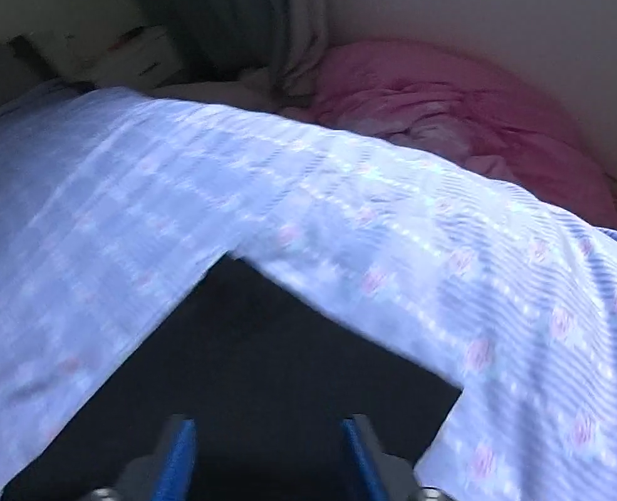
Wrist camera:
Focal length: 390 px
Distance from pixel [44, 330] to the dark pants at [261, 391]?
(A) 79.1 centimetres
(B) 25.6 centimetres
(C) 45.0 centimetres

B

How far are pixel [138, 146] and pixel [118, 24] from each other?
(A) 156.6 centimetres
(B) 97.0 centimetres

A

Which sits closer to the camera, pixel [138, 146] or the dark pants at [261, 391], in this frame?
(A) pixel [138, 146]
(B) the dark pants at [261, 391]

B

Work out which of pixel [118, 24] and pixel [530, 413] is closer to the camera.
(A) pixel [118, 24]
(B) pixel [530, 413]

B

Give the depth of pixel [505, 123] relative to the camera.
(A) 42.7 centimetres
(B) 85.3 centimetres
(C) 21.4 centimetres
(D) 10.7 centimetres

B

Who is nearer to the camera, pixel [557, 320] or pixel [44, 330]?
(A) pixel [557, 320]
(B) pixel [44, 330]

A

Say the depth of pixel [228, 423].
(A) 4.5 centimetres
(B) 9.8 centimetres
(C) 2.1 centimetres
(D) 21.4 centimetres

D

